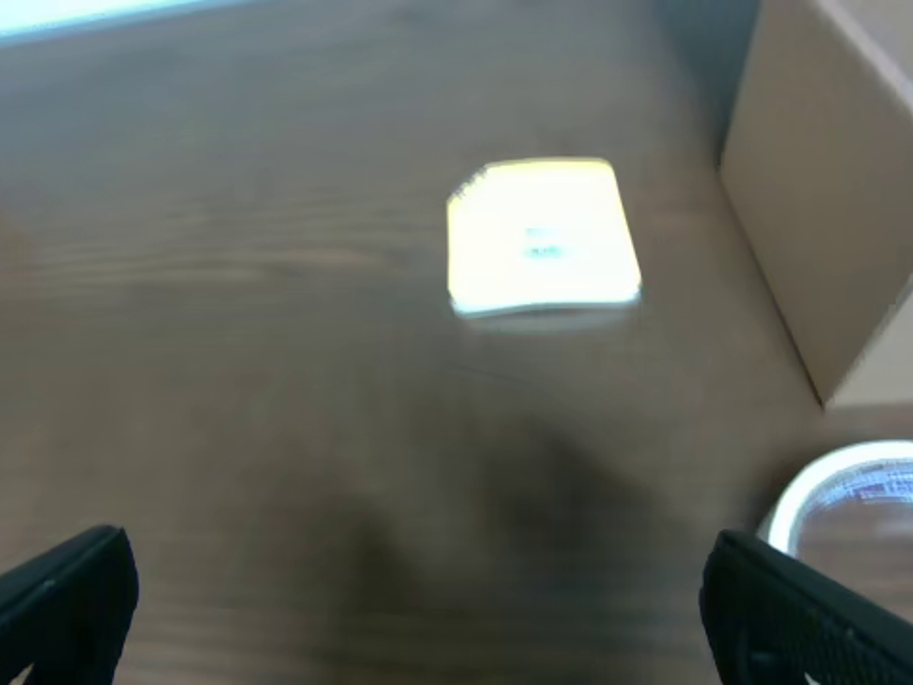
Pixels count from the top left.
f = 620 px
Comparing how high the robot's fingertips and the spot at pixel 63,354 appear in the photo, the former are lower.
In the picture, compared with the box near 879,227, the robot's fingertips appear lower.
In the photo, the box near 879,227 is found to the right of the gripper.
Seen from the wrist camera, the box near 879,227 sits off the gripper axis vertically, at 0.025 m up.
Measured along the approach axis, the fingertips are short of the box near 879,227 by 0.100 m.
